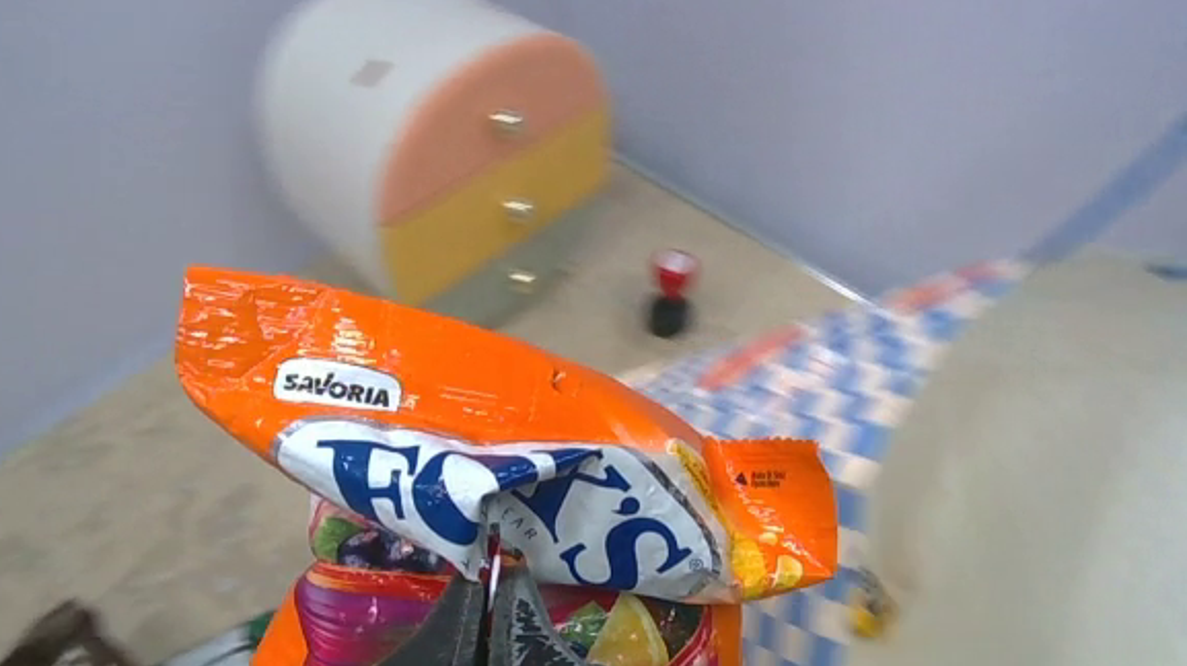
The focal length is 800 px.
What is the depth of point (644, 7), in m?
0.773
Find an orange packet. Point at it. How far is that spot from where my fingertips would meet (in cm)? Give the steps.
Where the fingertips would meet: at (494, 581), depth ≈ 14.8 cm
Orange packet: at (439, 428), depth ≈ 13.7 cm
Forward = object depth − fingertip depth = 13.7 − 14.8 = -1.1 cm
Right of the fingertips ≈ -0.9 cm
Down from the fingertips ≈ -2.8 cm
Total distance = √(forward² + right² + down²) = √((-1.1)² + (-0.9)² + (-2.8)²) = 3.1 cm
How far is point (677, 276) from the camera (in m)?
0.660
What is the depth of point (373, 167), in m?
0.535
